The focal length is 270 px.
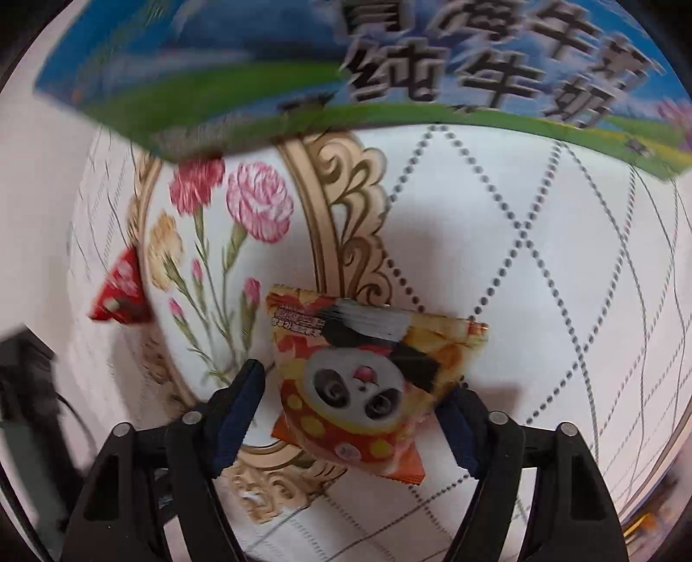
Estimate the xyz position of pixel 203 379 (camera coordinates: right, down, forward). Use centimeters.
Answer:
(-10.2, 6.8, 17.0)

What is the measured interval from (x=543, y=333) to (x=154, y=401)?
1.046 feet

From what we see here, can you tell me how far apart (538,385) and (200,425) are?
0.144 meters

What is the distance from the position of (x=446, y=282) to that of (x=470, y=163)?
57 millimetres

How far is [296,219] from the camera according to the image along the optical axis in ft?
0.432

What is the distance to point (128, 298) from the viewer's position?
0.174 metres

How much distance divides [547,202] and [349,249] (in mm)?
101

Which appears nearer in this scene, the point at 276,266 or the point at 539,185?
the point at 539,185

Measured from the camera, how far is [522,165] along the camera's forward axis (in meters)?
0.094

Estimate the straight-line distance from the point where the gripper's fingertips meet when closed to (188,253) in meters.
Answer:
0.123

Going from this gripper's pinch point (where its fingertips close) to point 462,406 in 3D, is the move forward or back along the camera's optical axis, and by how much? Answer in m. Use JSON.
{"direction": "back", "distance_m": 0.053}

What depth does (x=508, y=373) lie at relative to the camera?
10.3 cm

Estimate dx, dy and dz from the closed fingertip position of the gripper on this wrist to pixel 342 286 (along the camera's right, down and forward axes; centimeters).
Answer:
(0.0, -3.7, -0.2)

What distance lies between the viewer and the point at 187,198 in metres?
0.154

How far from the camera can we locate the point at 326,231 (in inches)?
5.00

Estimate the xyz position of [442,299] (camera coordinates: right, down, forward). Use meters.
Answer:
(0.045, 0.005, 0.112)

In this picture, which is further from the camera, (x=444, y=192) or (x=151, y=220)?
(x=151, y=220)

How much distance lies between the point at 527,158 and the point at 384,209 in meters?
0.078

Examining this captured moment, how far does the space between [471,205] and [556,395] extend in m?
0.106

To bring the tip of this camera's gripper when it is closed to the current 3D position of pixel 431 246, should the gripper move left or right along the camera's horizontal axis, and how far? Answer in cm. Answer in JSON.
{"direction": "right", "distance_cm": 3.9}

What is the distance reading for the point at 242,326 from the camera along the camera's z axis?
151mm

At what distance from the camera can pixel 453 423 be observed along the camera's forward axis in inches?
3.01

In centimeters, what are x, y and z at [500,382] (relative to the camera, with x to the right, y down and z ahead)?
(7.6, 4.5, 10.5)

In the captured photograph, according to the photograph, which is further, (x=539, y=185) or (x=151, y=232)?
(x=151, y=232)

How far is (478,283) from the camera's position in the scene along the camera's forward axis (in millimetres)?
107
